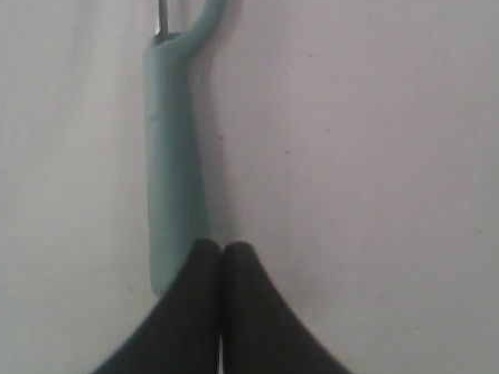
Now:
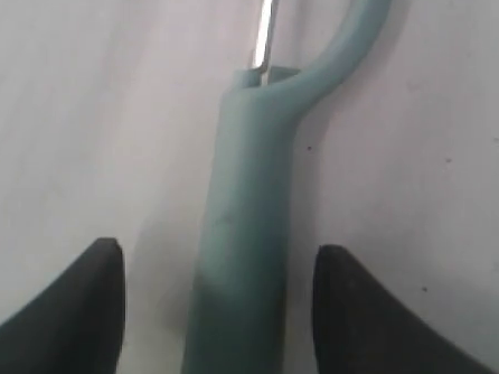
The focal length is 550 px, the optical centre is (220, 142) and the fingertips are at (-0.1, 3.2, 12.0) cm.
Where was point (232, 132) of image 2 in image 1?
[151, 71]
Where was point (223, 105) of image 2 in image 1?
[144, 59]
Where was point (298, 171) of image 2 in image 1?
[198, 93]
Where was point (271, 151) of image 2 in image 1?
[175, 78]
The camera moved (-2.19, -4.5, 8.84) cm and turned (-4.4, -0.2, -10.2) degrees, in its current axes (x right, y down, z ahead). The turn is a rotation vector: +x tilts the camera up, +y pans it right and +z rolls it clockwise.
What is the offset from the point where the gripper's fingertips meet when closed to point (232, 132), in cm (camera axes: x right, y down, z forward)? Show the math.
Match in image 1: (151, 71)
Lens distortion: small
With the camera's turn undone = (151, 71) rotated by (4.4, 0.2, 10.2) degrees = (170, 17)
Parallax in y = 17 - 132 = -115 px
Pixels from centre = 17 - 142 = -125 px
Depth = (focal length * move down - pixels from centre * move ahead) / parallax = (550 * (-4.5) - (-125) * 8.84) / (-115) = (-2475 - (-1105)) / (-115) = -1370 / (-115) = 11.9 cm
Right of the camera = (x - centre x) * depth / focal length = (232 - 220) * 11.9 / 550 = 0.3 cm
Down from the camera = (y - centre y) * depth / focal length = (132 - 142) * 11.9 / 550 = -0.2 cm
Offset = (right, down, depth) - fingertips = (0.3, -0.2, 11.9) - (-0.1, 3.2, 12.0) = (0.4, -3.4, -0.1) cm
Between the fingers? no
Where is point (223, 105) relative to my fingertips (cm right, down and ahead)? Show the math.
Match in image 1: (144, 59)
Lens distortion: small
With the camera's turn undone = (144, 59) rotated by (4.4, 0.2, 10.2) degrees = (165, 3)
Parallax in y = 3 - 105 = -102 px
Pixels from centre = 3 - 142 = -139 px
Depth = (focal length * move down - pixels from centre * move ahead) / parallax = (550 * (-4.5) - (-139) * 8.84) / (-102) = (-2475 - (-1228.76)) / (-102) = -1246.24 / (-102) = 12.2 cm
Right of the camera = (x - centre x) * depth / focal length = (223 - 220) * 12.2 / 550 = 0.1 cm
Down from the camera = (y - centre y) * depth / focal length = (105 - 142) * 12.2 / 550 = -0.8 cm
Offset = (right, down, depth) - fingertips = (0.1, -0.8, 12.2) - (-0.1, 3.2, 12.0) = (0.2, -4.0, 0.2) cm
Between the fingers? no
